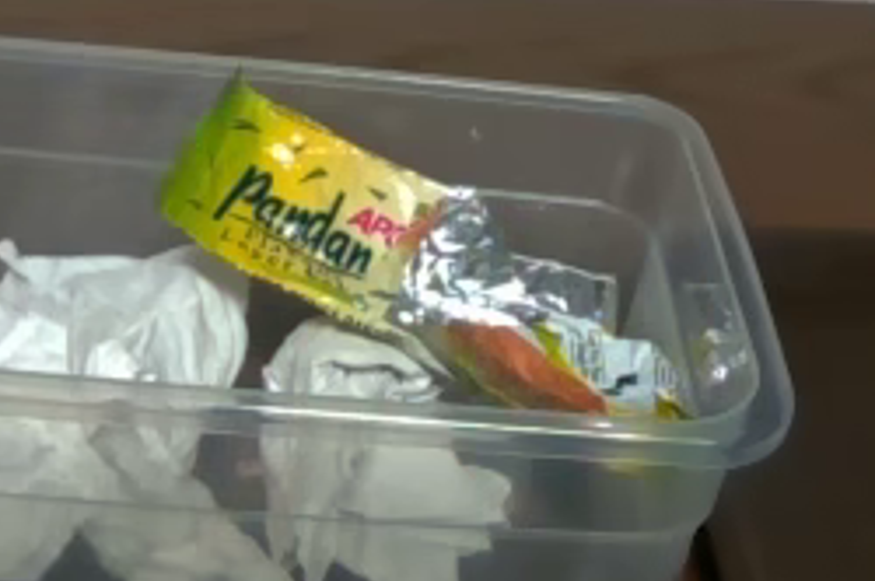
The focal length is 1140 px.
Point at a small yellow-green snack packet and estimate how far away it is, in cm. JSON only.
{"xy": [285, 197], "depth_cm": 29.8}
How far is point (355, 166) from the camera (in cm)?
30.8
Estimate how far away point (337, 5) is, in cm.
59.2
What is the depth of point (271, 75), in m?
0.31
